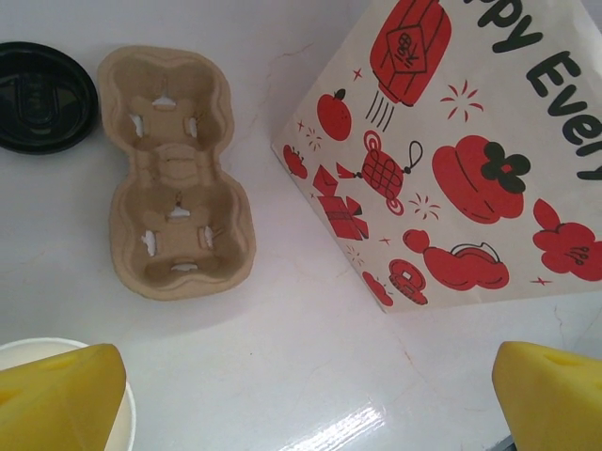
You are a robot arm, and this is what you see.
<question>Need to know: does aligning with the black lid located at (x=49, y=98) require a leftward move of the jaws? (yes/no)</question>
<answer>yes</answer>
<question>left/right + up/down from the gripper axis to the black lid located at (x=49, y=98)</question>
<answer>Left 212 millimetres, up 36 millimetres.</answer>
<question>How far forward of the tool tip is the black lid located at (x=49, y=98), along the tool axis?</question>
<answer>About 247 millimetres.</answer>
